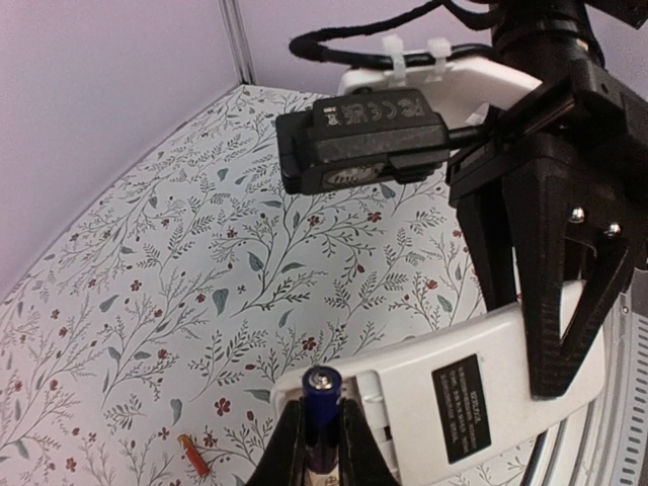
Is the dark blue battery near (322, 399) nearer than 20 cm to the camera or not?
Yes.
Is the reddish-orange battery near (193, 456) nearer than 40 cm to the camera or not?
Yes.
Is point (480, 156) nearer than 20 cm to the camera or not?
Yes.
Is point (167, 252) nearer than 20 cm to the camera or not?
No.
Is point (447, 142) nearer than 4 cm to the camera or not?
No.
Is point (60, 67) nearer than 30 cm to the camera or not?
No.
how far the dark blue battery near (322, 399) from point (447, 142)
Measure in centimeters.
8.2 cm.
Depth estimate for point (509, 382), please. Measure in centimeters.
9.9 cm.
